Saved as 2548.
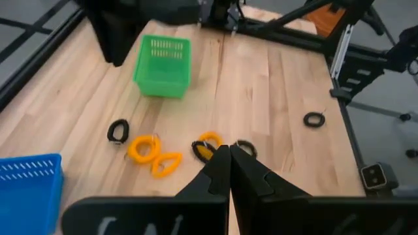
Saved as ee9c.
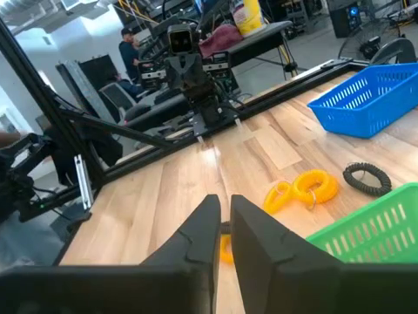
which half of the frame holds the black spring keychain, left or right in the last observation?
Right

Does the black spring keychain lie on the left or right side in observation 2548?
Left

